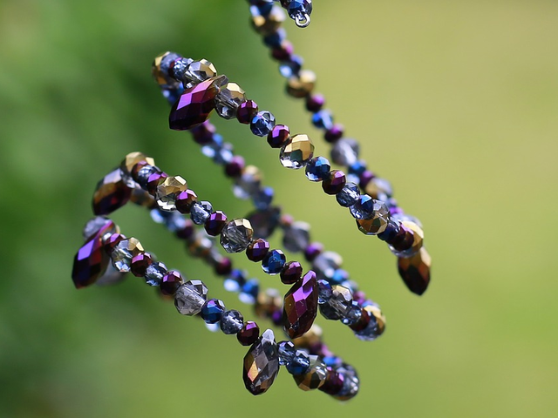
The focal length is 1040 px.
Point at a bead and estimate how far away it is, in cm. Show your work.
Location: (261, 364)
Opposite edges: (254, 394), (269, 329)
Size in pixels = √((269 − 254)² + (394 − 329)²) = 67 px
Real size ≈ 1.1 cm
Depth = focal length × real size / size in pixels = 1040 × 1.1 / 67 = 17.1 cm
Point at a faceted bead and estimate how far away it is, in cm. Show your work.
Location: (301, 306)
Opposite edges: (292, 337), (310, 270)
Size in pixels = √((310 − 292)² + (337 − 270)²) = 69 px
Real size ≈ 1.1 cm
Depth = focal length × real size / size in pixels = 1040 × 1.1 / 69 = 16.6 cm
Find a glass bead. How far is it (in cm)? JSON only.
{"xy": [191, 298], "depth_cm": 17.8}
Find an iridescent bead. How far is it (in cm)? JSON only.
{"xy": [229, 100], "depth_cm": 17.5}
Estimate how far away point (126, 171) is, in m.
0.188
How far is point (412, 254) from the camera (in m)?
0.189
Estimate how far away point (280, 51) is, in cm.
21.0
